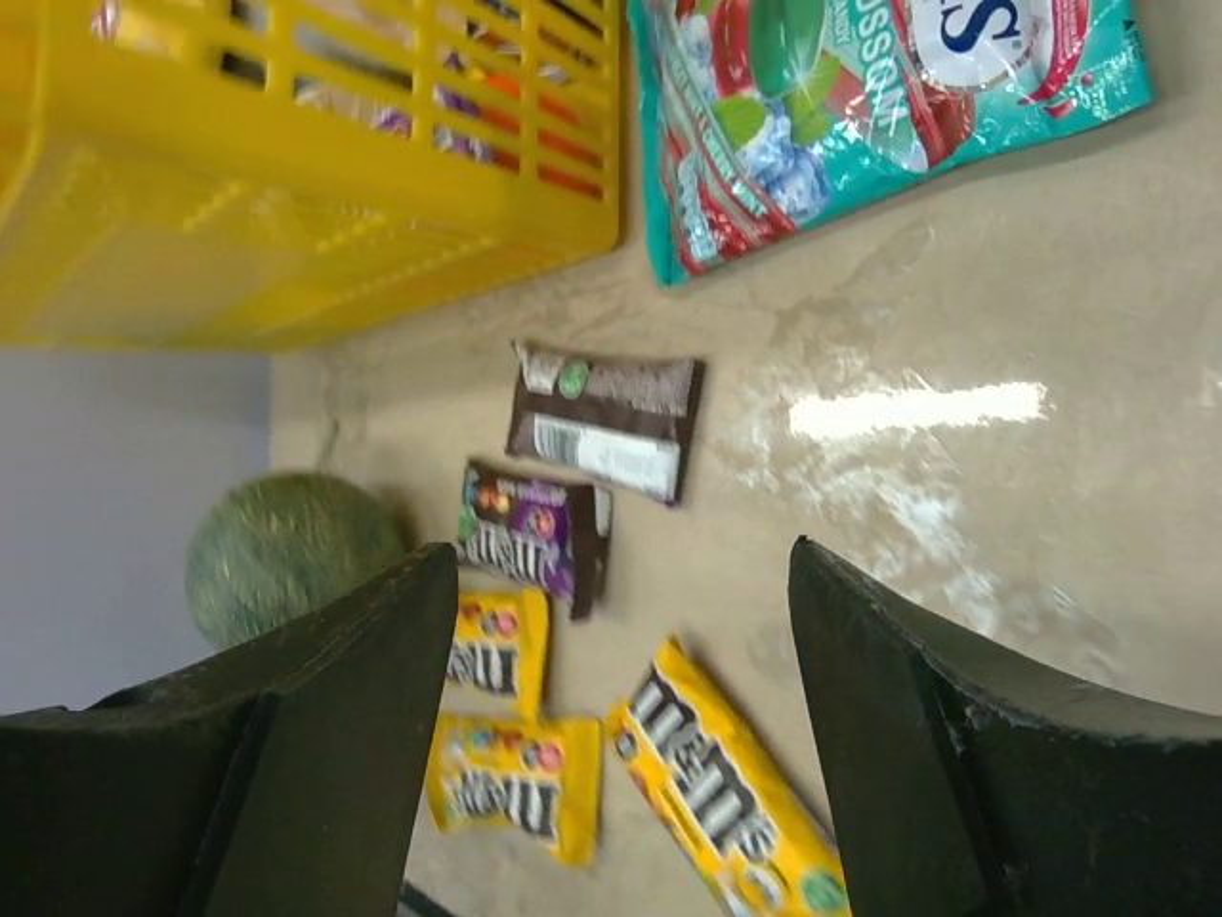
[request] In standard image coordinates, where y grows downward, which of the yellow packet located at [715, 788] or the brown packet located at [613, 419] has the smaller y value?
[reply] The brown packet
[request] If a crop box centered on the green netted ball were slid until it was centered on the yellow packet located at [715, 788], would it slide left or right?
[reply] Right
[request] Poking the green netted ball so it moves toward the image's vertical centre line: right or left side?
[reply] Left
[request] From the camera's viewpoint, would 'go left of the purple packet located at [531, 530]' be a good hint for finding the yellow packet located at [715, 788]?
[reply] No
